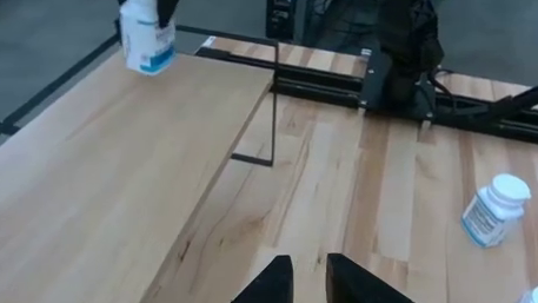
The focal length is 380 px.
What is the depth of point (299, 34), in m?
2.266
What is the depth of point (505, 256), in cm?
46.1
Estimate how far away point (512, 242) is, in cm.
47.6
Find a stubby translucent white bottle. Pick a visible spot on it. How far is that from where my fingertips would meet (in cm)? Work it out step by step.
Where the fingertips would meet: pixel (308, 272), depth ≈ 11.0 cm
Stubby translucent white bottle: pixel (147, 38), depth ≈ 35.6 cm
Forward = object depth - fingertip depth = 35.6 - 11.0 = 24.6 cm
Right of the fingertips ≈ -12.8 cm
Down from the fingertips ≈ -17.6 cm
Total distance = √(forward² + right² + down²) = √(24.6² + (-12.8)² + (-17.6)²) = 32.8 cm
